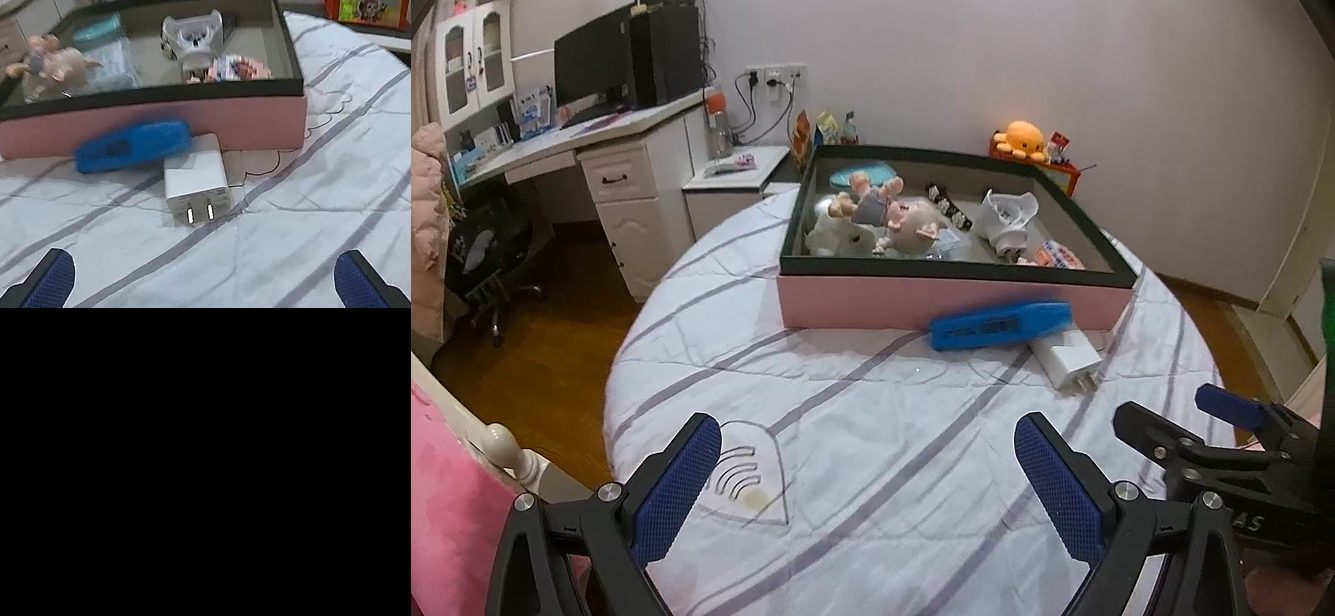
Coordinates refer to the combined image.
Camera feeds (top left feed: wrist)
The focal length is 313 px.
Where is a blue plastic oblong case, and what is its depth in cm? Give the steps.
Location: (132, 147)
Opposite edges: (129, 125), (136, 165)
Size in the image = √((136 − 129)² + (165 − 125)²) = 41 px
Actual size ≈ 2.8 cm
Depth = focal length × actual size / size in the image = 313 × 2.8 / 41 = 21.4 cm
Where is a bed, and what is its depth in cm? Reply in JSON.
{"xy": [208, 299], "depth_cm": 15.8}
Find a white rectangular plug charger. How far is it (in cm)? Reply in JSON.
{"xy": [195, 185], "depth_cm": 18.9}
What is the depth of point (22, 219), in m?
0.211
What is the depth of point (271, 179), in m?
0.205
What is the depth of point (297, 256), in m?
0.165
